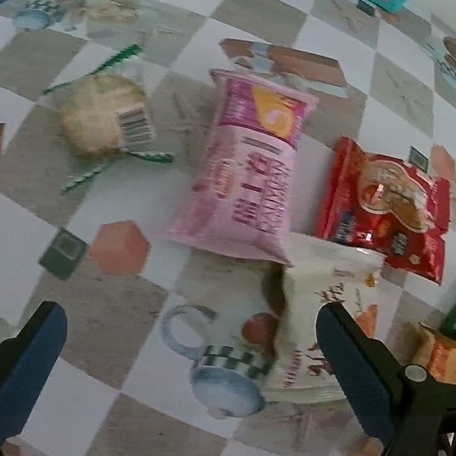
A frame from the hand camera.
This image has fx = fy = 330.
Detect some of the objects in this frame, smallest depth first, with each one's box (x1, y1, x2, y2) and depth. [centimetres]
- pink snack packet: [165, 70, 317, 265]; 14.5 cm
- red snack packet: [316, 138, 450, 284]; 15.6 cm
- cream snack packet: [263, 232, 384, 403]; 15.7 cm

